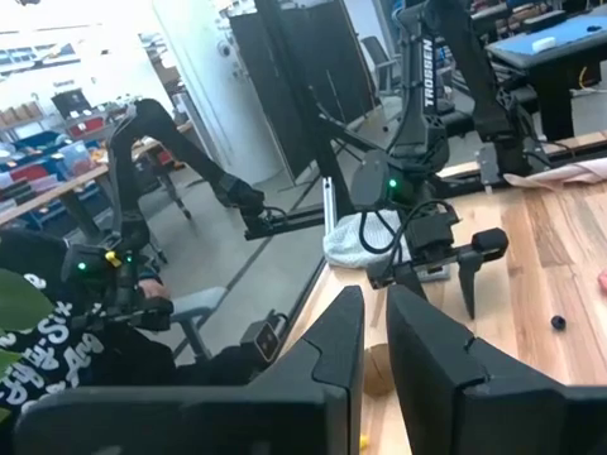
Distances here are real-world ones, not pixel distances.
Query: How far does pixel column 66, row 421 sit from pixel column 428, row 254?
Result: Around 51.6 cm.
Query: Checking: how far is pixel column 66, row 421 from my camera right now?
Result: Depth: 3.7 cm.
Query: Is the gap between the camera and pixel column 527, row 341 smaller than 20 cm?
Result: No
